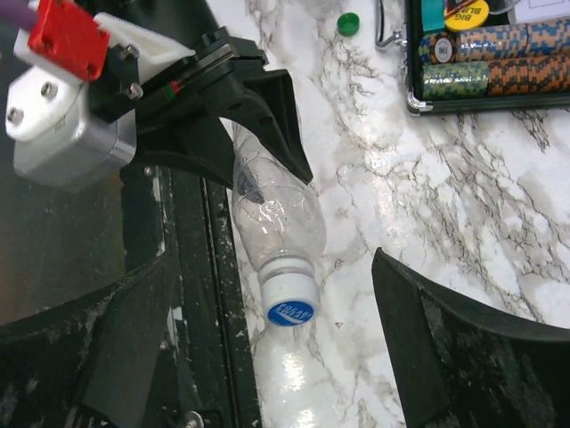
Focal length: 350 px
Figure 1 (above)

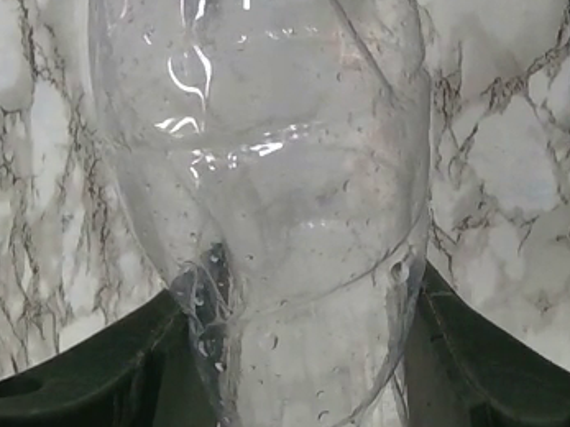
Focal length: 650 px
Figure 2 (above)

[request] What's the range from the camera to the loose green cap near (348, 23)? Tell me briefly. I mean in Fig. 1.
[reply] Around 47.4 cm.
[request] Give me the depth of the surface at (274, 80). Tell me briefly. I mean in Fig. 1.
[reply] 21.9 cm or so.
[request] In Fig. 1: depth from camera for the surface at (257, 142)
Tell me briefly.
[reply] Roughly 22.9 cm from the viewpoint.
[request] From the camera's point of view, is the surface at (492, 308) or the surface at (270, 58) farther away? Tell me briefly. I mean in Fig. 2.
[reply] Looks like the surface at (492, 308).
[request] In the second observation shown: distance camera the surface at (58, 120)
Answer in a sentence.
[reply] I'd estimate 38.3 cm.
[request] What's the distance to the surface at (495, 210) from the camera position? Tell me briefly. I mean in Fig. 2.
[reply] About 30.7 cm from the camera.
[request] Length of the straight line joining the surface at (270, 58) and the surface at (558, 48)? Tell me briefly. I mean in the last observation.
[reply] Roughly 26.7 cm.
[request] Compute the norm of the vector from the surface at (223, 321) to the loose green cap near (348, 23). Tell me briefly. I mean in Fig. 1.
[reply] Approximately 43.1 cm.
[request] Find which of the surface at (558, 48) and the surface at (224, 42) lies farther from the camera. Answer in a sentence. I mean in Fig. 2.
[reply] The farther one is the surface at (558, 48).
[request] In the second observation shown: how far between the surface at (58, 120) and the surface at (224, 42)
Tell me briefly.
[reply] Looks like 32.4 cm.
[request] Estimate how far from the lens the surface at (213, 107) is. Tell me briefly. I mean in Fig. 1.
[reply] Depth: 16.4 cm.
